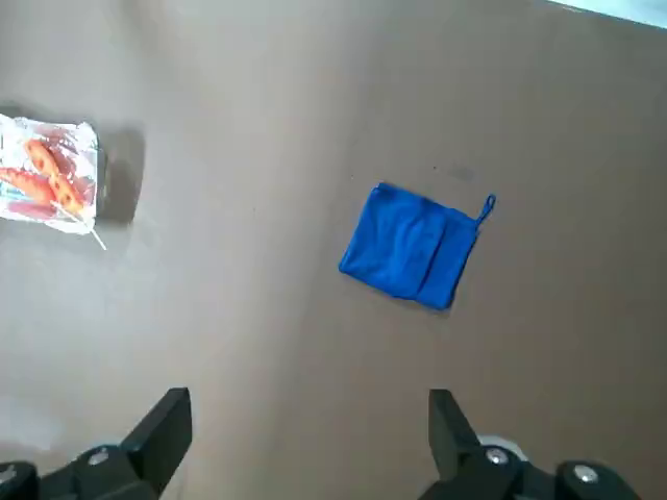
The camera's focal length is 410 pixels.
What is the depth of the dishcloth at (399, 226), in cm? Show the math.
Real span ~ 17.1 cm
Endpoints: (362, 211), (467, 256)
Apparent span = sqrt((467 - 362)**2 + (256 - 211)**2) = 114 px
Distance from the camera = focal length * real span / apparent span = 410 * 17.1 / 114 = 61.5 cm
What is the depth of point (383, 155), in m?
0.597
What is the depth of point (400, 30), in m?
0.581
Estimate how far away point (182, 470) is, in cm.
64.6
